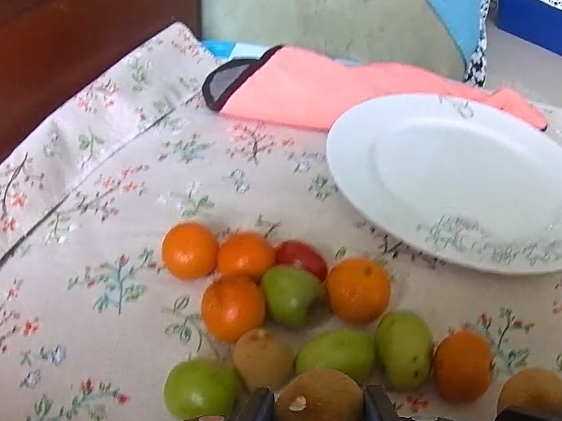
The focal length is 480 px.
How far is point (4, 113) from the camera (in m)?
0.28
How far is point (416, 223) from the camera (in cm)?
28.0
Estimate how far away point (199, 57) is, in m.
0.44
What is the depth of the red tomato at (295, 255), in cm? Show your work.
Physical size ≈ 2.8 cm
Opposite edges: (277, 248), (327, 267)
Size in the image = sqrt((327 - 277)^2 + (267 - 248)^2) = 53 px
Distance = focal length * physical size / size in the image = 480 * 2.8 / 53 = 25.4 cm
